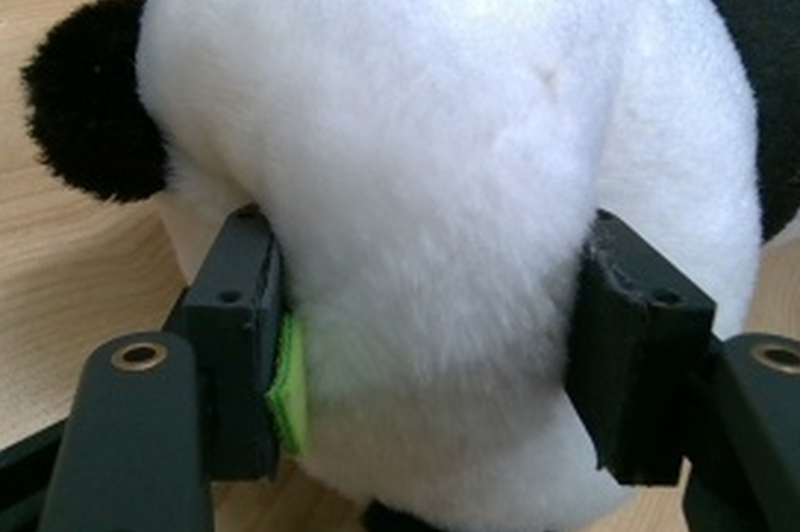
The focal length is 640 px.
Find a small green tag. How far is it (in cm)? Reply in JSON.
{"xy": [286, 395], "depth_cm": 7.9}
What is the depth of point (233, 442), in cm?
7.8
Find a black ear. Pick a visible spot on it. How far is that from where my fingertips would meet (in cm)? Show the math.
Where the fingertips would meet: pixel (411, 277), depth ≈ 11.2 cm
Black ear: pixel (95, 130), depth ≈ 11.8 cm
Ahead = object depth - fingertip depth = 11.8 - 11.2 = 0.6 cm
Right of the fingertips ≈ -5.8 cm
Down from the fingertips ≈ -2.7 cm
Distance = sqrt(ahead^2 + right^2 + down^2) = sqrt(0.6^2 + (-5.8)^2 + (-2.7)^2) = 6.4 cm
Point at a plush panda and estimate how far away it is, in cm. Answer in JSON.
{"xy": [436, 69], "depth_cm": 9.3}
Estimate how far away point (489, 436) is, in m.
0.091
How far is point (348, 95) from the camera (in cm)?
9.4
